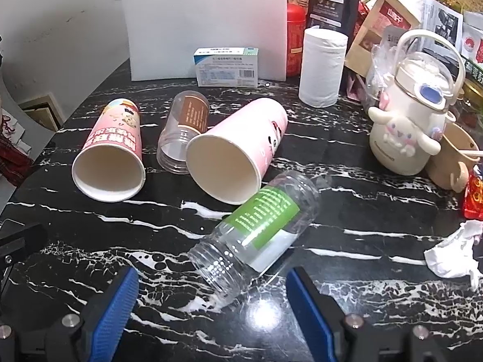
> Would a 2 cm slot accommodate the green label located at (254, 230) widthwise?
no
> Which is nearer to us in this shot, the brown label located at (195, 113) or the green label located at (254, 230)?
the green label
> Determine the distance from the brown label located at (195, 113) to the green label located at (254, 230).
19.2 cm
